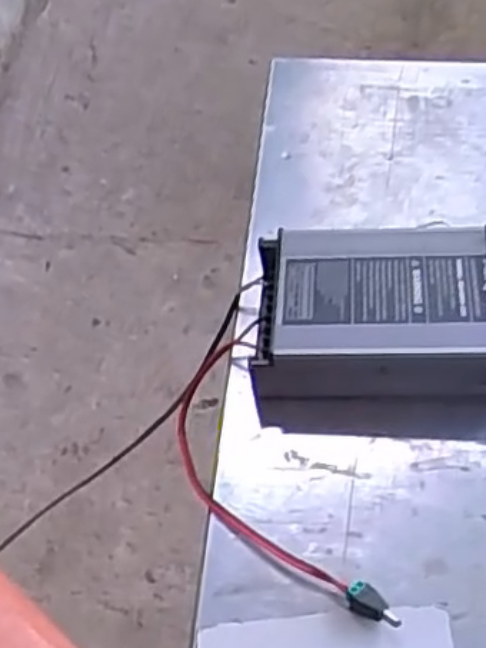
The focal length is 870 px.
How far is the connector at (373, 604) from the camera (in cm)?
48.2
